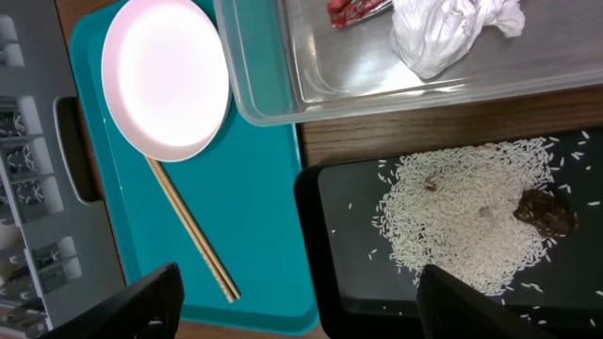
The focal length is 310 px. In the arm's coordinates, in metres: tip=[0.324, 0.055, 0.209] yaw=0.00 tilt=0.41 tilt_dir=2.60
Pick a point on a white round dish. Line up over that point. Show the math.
White round dish: pixel (164, 71)
Spot straight below the gripper: (378, 159)
Error right in the picture: about -0.254 m
Error up in the picture: about 0.088 m
Picture right, in the arm's axes = (cos(yaw), sin(yaw)) = (cos(0.00), sin(0.00)) = (1.000, 0.000)
Picture up, in the arm's axes = (-sin(yaw), cos(yaw)) = (0.000, 1.000)
Move = error right * picture right + error up * picture up = -0.254 * (1.000, 0.000) + 0.088 * (0.000, 1.000) = (-0.254, 0.088) m
Target = tip + move = (0.324, 0.055) + (-0.254, 0.088) = (0.070, 0.143) m
Length of the move = sqrt((-0.254)^2 + 0.088^2) = 0.269 m
Lined up to begin with (within 0.02 m)? 0.269 >= 0.02, so no
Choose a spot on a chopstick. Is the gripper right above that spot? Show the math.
Chopstick: pixel (220, 276)
Spot straight below the gripper: (378, 159)
Error right in the picture: about -0.186 m
Error up in the picture: about -0.165 m
Picture right, in the arm's axes = (cos(yaw), sin(yaw)) = (cos(0.00), sin(0.00)) = (1.000, 0.000)
Picture up, in the arm's axes = (-sin(yaw), cos(yaw)) = (0.000, 1.000)
Move = error right * picture right + error up * picture up = -0.186 * (1.000, 0.000) + (-0.165) * (0.000, 1.000) = (-0.186, -0.165) m
Target = tip + move = (0.324, 0.055) + (-0.186, -0.165) = (0.138, -0.110) m
Length of the move = sqrt((-0.186)^2 + (-0.165)^2) = 0.249 m
Lined up (within 0.02 m)? 0.249 >= 0.02, so no
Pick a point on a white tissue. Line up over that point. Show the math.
White tissue: pixel (438, 24)
Spot straight below the gripper: (378, 159)
Error right in the picture: about 0.040 m
Error up in the picture: about 0.105 m
Picture right, in the arm's axes = (cos(yaw), sin(yaw)) = (cos(0.00), sin(0.00)) = (1.000, 0.000)
Picture up, in the arm's axes = (-sin(yaw), cos(yaw)) = (0.000, 1.000)
Move = error right * picture right + error up * picture up = 0.040 * (1.000, 0.000) + 0.105 * (0.000, 1.000) = (0.040, 0.105) m
Target = tip + move = (0.324, 0.055) + (0.040, 0.105) = (0.364, 0.160) m
Length of the move = sqrt(0.040^2 + 0.105^2) = 0.112 m
Lined up to begin with (within 0.02 m)? 0.112 >= 0.02, so no
